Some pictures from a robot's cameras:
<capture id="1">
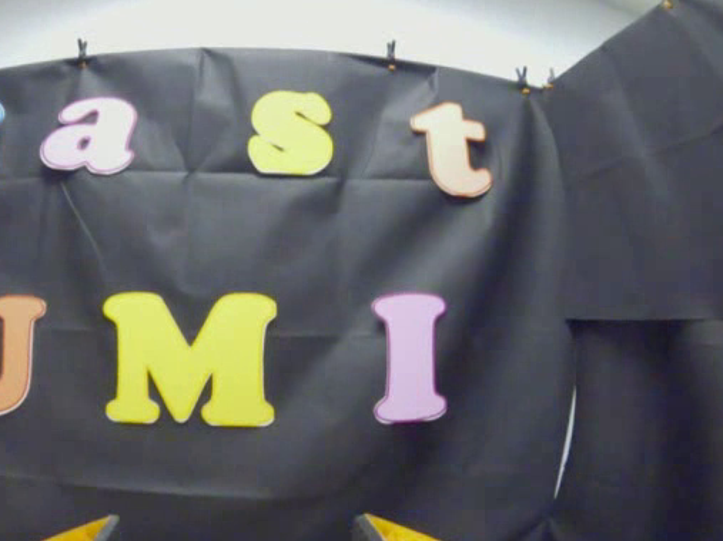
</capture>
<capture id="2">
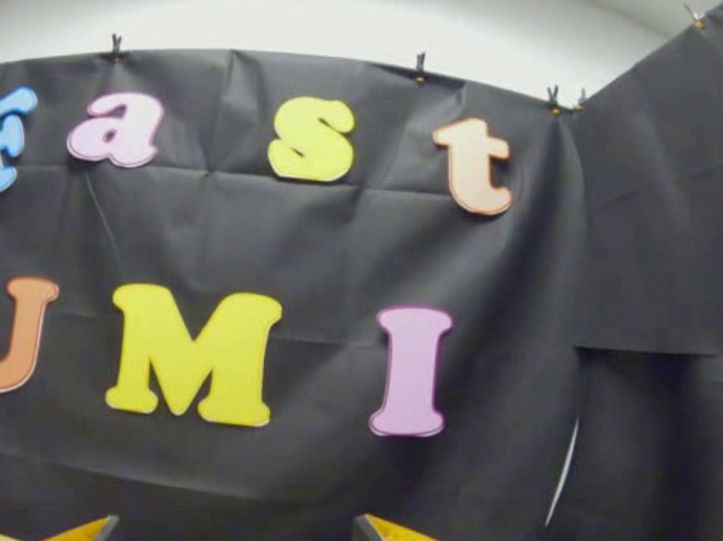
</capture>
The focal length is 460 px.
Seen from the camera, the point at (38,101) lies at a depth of 91.9 centimetres.
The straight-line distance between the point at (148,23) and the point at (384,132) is 82.5 centimetres.
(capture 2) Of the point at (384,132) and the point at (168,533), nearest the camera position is the point at (168,533).
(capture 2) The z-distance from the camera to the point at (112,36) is 101.2 centimetres.
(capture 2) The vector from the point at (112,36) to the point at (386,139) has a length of 85.0 centimetres.
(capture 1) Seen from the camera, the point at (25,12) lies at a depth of 99.5 centimetres.
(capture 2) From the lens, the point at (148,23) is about 110.1 centimetres away.
